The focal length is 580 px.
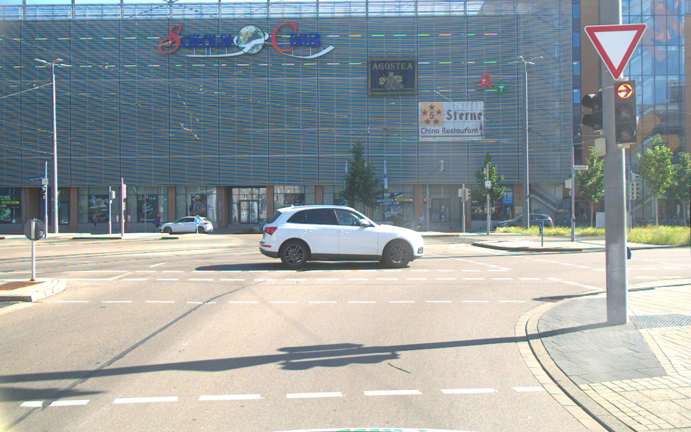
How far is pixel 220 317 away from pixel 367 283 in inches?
184

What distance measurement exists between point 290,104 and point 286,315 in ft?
183

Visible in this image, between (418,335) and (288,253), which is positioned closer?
(418,335)

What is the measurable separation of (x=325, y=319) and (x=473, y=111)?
56.8 meters

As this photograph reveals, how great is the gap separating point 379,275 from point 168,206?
53.6 metres

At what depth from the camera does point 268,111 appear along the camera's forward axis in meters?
62.8

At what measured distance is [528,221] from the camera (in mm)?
42893

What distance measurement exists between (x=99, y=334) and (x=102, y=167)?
6095 centimetres

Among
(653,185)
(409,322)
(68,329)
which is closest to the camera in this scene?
(68,329)

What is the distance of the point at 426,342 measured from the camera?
7.13 metres

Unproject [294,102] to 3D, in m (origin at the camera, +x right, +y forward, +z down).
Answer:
(-6.11, 62.75, -11.34)

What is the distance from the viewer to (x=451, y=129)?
62335 mm

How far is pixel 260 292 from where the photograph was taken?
11.1 meters

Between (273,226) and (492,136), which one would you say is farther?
(492,136)

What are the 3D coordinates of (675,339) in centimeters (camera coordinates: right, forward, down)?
(381, 683, 142)

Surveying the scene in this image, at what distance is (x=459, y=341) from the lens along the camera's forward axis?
7.17m

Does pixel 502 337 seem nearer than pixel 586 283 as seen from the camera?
Yes

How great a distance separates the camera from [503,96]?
204ft

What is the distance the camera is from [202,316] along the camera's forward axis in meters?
8.61

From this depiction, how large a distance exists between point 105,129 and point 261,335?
6205cm

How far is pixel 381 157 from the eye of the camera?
62.5 meters

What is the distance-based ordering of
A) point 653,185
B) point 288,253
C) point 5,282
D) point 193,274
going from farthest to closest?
point 653,185 > point 288,253 > point 193,274 > point 5,282

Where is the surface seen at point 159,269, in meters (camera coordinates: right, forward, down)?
(-4.92, 14.96, 1.39)
